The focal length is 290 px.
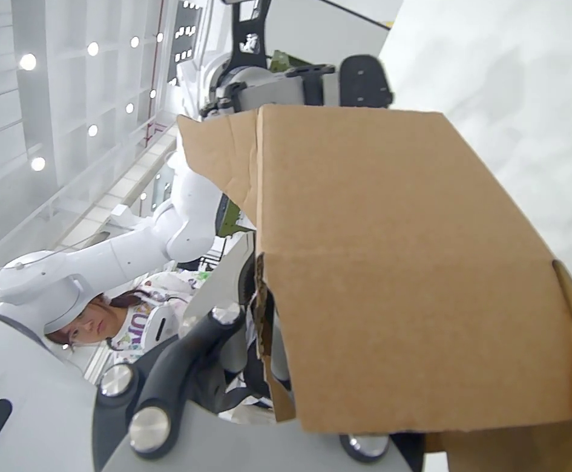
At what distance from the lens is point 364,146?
0.104 m

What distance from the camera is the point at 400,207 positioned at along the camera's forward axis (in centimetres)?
8.5

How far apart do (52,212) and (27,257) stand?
556.9 centimetres

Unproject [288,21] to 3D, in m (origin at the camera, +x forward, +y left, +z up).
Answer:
(1.205, -0.013, 0.950)

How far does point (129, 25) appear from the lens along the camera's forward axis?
4798mm

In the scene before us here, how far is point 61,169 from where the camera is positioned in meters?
4.678

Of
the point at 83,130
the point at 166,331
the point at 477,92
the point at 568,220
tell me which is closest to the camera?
the point at 568,220

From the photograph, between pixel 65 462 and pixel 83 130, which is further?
pixel 83 130

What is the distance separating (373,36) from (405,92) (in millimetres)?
1030

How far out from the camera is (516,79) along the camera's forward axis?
223 millimetres

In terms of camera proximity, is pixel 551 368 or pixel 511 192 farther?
pixel 511 192

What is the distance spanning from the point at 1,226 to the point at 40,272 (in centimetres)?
517.1

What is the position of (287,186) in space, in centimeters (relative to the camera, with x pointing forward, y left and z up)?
(8.7, 0.0, 1.6)

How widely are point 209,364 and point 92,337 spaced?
41.36 inches

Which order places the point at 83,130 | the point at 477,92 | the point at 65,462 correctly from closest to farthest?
the point at 477,92, the point at 65,462, the point at 83,130

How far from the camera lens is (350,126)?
112 mm

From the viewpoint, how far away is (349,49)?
119.2 centimetres

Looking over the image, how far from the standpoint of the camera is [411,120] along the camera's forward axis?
4.69 inches

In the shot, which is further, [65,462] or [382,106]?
[65,462]

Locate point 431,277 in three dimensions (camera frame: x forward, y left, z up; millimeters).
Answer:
(72, -36, -10)

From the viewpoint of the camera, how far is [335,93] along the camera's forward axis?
218 millimetres

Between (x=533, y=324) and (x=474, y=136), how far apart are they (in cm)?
24.6

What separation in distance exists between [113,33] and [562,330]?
649.6 centimetres
